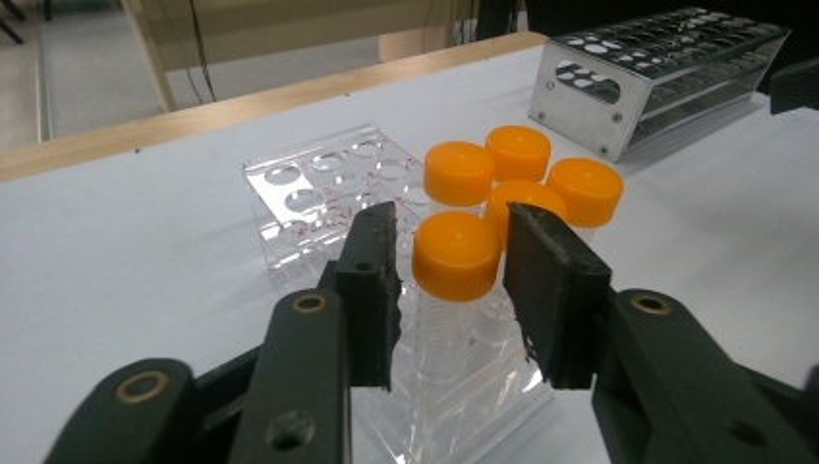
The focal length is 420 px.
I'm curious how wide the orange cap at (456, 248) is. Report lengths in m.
0.017m
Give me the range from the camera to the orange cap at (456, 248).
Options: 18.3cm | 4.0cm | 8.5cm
8.5cm
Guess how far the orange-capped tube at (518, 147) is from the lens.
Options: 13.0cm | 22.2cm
13.0cm
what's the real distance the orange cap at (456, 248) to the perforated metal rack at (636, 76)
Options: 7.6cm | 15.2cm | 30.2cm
30.2cm
